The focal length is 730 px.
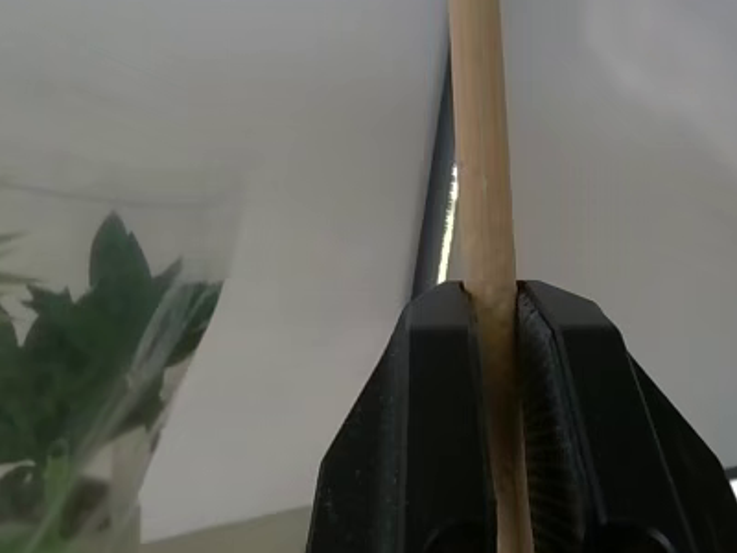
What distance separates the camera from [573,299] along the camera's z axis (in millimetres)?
86

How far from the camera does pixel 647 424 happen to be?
0.065m

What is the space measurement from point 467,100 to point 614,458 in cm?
5.3

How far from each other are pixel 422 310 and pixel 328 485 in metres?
0.027

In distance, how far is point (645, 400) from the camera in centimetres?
6.9

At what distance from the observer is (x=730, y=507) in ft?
0.200

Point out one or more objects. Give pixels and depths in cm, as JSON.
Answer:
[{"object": "wooden chopstick", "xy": [478, 141], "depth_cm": 9.5}]

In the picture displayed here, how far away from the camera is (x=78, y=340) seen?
1.178 ft

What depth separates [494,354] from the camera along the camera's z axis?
0.300ft

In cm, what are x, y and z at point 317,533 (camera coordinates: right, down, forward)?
(-0.4, 2.1, 6.2)

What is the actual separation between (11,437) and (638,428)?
378mm

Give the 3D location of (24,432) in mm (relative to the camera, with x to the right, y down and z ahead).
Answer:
(-170, 78, 378)

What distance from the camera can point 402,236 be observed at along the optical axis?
764 mm

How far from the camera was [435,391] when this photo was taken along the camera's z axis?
2.74 inches
